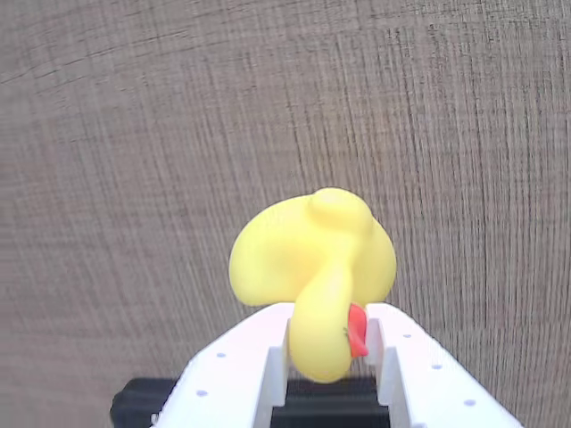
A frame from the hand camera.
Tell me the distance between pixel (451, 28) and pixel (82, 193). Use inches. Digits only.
4.7

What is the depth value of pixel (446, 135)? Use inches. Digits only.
4.7

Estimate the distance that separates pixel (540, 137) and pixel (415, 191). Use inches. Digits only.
1.5

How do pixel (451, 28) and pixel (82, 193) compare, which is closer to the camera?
pixel (451, 28)

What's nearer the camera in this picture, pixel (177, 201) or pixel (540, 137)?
pixel (540, 137)

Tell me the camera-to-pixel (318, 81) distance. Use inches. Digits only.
4.7

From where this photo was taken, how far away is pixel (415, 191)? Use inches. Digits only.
5.0

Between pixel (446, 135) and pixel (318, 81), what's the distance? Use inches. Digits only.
1.4

